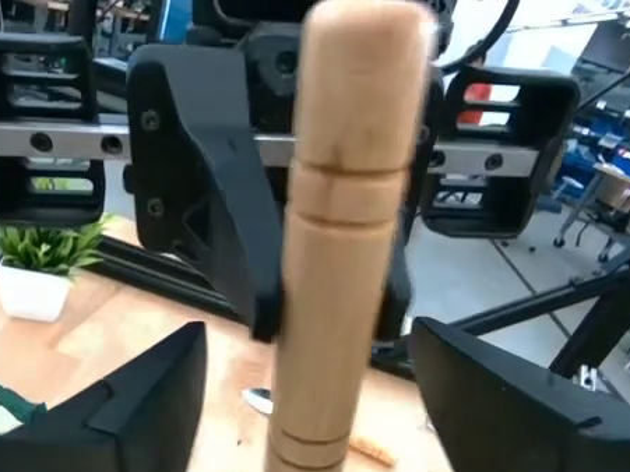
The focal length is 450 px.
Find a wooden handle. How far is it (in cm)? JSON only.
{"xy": [366, 37], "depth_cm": 5.6}
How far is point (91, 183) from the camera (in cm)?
15.3
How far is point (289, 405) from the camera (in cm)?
8.2
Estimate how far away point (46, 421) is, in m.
0.061
